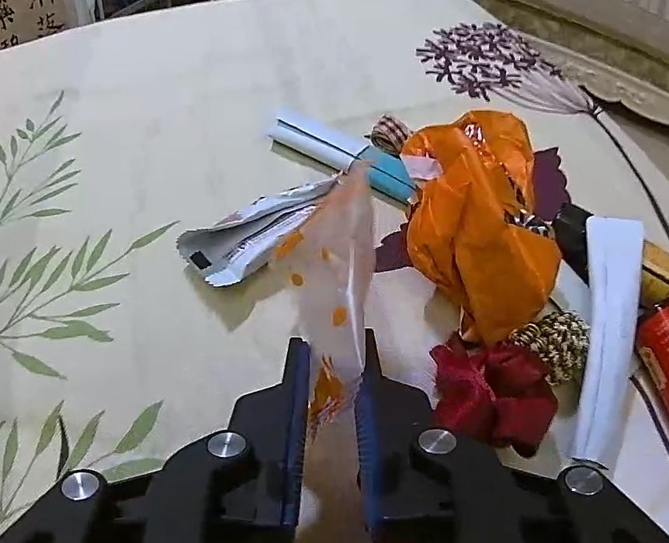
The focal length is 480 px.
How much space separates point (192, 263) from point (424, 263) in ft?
0.267

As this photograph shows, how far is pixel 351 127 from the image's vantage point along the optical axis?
8.96 inches

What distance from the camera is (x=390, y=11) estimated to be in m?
0.324

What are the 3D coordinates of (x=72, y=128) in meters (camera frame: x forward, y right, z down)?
(0.224, -0.144, -0.076)

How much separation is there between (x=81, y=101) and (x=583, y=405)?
0.289m

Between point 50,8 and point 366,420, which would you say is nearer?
point 366,420

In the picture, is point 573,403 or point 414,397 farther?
point 573,403

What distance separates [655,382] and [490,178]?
99 millimetres

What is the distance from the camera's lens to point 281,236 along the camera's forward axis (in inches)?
6.66

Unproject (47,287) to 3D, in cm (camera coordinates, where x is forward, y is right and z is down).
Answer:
(16.2, -11.2, 0.8)

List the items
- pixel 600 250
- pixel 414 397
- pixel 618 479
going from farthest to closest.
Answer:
pixel 600 250 → pixel 618 479 → pixel 414 397

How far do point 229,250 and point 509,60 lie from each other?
23.4 cm

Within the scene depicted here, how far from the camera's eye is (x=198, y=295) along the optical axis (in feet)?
0.539

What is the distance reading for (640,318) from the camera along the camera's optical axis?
144mm

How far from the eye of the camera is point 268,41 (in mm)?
285

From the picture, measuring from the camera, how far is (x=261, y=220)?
0.568 feet

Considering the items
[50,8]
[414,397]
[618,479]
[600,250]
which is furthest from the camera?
[50,8]

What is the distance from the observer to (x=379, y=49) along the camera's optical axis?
0.282 meters

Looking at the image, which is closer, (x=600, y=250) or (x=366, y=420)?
(x=366, y=420)

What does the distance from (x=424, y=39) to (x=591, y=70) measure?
136.4cm

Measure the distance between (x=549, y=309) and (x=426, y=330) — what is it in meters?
0.044

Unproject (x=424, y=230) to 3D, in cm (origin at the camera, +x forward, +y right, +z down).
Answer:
(14.8, 2.8, -1.3)

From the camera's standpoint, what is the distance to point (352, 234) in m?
0.131
